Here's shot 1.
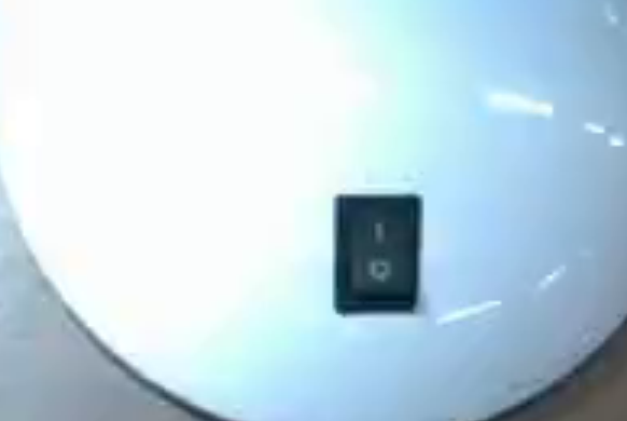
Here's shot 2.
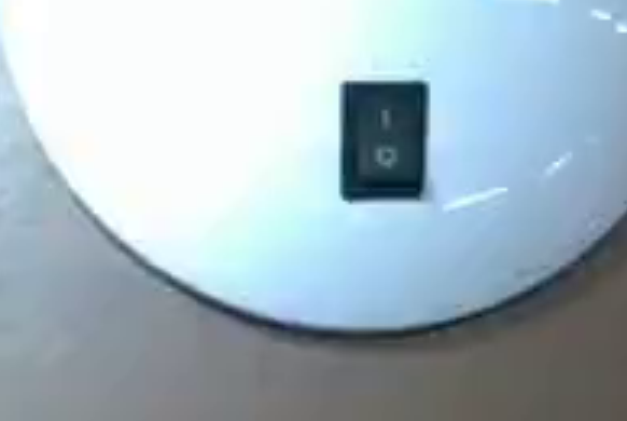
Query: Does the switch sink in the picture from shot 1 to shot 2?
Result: no
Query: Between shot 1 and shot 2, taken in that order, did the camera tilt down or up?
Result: down
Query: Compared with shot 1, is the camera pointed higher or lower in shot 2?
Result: lower
